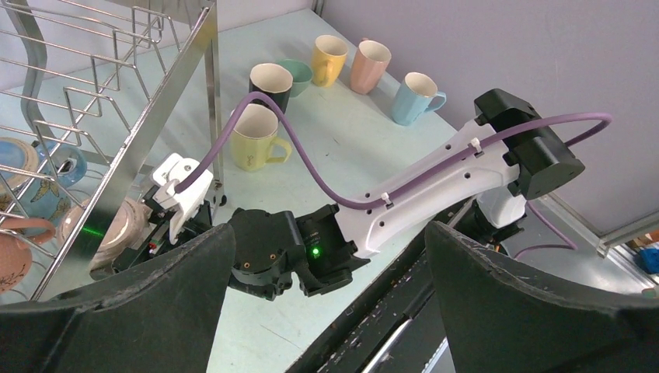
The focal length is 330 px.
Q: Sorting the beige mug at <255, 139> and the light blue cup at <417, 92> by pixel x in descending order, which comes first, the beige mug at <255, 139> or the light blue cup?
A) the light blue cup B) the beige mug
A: A
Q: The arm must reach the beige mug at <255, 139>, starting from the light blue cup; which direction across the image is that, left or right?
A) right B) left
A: B
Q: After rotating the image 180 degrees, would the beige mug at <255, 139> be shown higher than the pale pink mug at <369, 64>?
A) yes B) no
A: A
